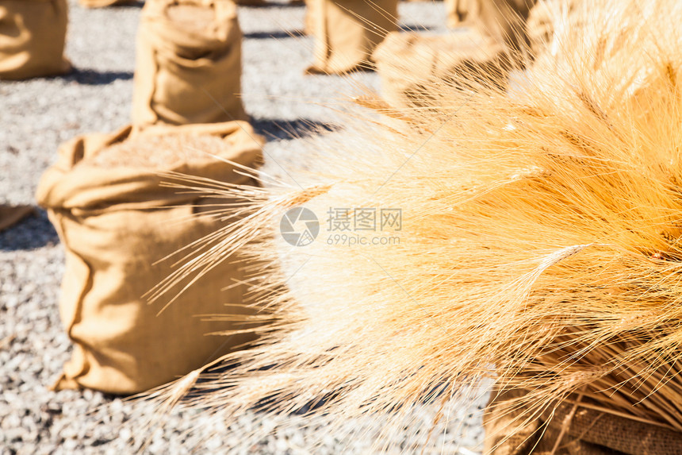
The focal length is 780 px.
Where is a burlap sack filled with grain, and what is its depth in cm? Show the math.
Pixel: (132, 248)
Endpoints: (129, 393), (153, 129)
Size in pixels = sqrt((153 - 129)^2 + (393 - 129)^2) = 265 px
True size: about 50.0 cm
Depth = focal length * true size / size in pixels = 780 * 50.0 / 265 = 147.2 cm
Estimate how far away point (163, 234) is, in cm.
142.5
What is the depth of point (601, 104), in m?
0.804
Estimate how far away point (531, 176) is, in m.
0.786
